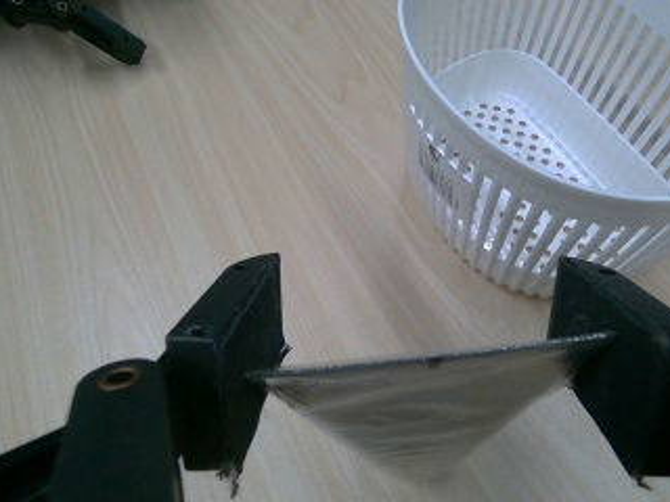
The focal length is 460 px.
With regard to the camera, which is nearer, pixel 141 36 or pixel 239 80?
pixel 239 80

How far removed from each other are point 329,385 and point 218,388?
0.017m

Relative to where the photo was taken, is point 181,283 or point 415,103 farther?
point 181,283

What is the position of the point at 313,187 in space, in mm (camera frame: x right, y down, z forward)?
(-12, -37, 266)

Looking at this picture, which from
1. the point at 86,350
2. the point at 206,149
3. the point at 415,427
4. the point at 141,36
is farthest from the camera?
the point at 141,36

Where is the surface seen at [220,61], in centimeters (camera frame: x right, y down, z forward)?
(-7.9, -13.2, 32.3)

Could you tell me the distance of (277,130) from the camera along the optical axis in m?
0.289

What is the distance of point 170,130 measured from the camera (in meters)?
0.299

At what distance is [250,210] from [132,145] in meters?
0.095

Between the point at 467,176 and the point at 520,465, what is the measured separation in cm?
12.6

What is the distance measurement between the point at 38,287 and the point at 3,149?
111mm

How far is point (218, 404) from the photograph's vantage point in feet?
0.231

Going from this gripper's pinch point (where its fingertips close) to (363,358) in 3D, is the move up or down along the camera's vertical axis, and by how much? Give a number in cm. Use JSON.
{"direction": "down", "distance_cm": 4.5}

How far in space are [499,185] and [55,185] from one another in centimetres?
26.2

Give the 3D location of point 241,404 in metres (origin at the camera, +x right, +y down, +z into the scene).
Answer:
(-0.015, 0.026, 0.078)

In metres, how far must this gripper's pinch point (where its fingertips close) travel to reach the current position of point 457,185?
0.082

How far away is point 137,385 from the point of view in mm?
65

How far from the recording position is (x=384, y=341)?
0.221m

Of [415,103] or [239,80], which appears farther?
[239,80]

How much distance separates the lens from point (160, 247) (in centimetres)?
25.9

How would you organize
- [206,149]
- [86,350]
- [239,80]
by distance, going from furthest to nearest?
[239,80] > [206,149] > [86,350]

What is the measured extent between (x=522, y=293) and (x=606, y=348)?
0.156m

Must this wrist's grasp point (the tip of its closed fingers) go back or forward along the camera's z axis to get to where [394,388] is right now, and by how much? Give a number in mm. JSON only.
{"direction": "back", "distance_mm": 44}

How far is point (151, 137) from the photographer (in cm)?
29.8

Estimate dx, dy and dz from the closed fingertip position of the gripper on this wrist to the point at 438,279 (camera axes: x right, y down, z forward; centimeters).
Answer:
(3.6, 0.8, 12.1)

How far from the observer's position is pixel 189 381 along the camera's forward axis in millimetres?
70

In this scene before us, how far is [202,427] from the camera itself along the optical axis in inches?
2.82
